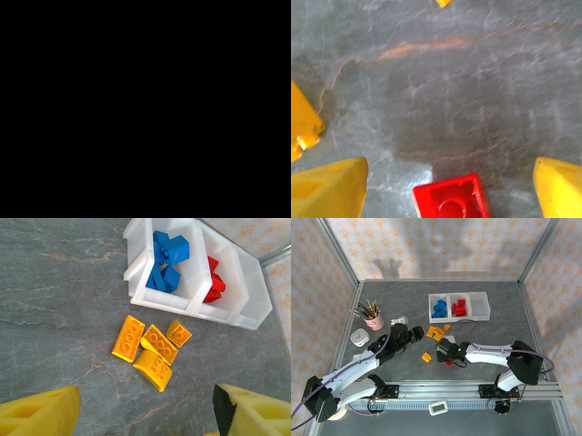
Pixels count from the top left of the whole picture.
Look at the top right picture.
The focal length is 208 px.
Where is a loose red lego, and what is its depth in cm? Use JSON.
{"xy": [452, 200], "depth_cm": 10.0}
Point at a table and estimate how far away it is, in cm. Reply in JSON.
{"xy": [491, 97], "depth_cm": 11.5}
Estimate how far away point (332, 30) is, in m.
0.13
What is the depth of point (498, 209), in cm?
11.6
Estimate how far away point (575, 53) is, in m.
0.11
